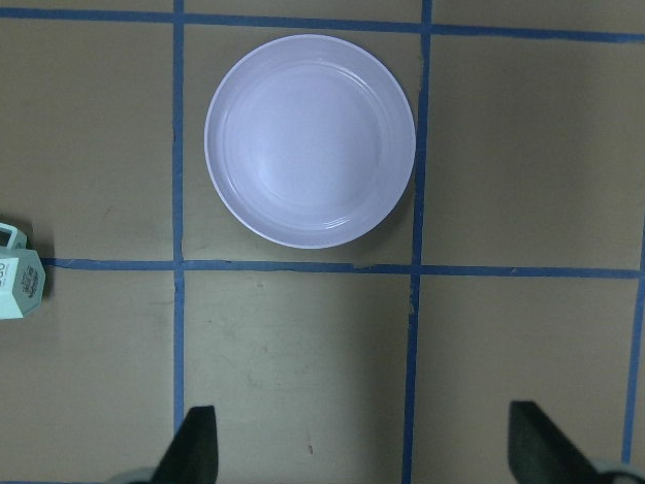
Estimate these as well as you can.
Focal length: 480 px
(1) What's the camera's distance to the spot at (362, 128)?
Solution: approx. 0.475 meters
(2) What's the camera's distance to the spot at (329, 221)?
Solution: approx. 0.481 meters
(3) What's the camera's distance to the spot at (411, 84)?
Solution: approx. 0.479 meters
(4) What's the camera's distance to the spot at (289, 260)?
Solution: approx. 0.493 meters
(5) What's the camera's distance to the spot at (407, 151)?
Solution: approx. 0.465 meters
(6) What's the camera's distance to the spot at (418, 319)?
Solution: approx. 0.503 meters
